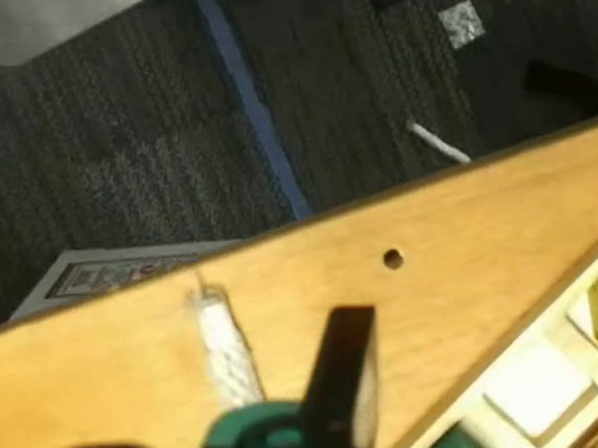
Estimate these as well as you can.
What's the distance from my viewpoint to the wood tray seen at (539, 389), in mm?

~432 mm

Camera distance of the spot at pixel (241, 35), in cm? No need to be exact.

~126 cm

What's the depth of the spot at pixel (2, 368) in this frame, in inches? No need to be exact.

~17 in

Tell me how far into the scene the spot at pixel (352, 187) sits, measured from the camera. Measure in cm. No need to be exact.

~130 cm

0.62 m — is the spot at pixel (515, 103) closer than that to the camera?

no

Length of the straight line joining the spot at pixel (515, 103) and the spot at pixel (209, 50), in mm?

~400 mm

